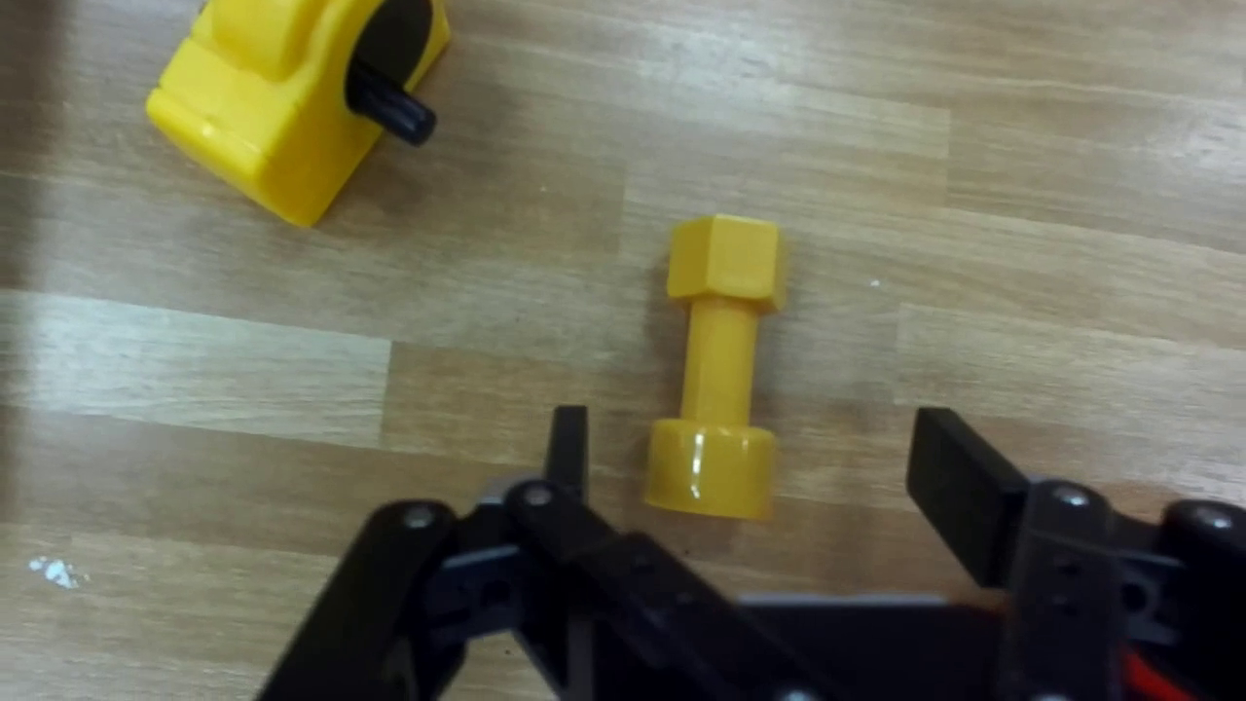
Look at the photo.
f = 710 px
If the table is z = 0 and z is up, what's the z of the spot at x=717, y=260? 2.6 cm
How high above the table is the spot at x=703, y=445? 2.4 cm
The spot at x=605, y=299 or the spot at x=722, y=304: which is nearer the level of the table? The spot at x=605, y=299
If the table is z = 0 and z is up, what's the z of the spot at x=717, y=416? 2.0 cm
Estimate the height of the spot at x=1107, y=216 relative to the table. 0.0 cm
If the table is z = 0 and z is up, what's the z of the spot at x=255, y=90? 4.2 cm
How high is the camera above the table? 18.1 cm
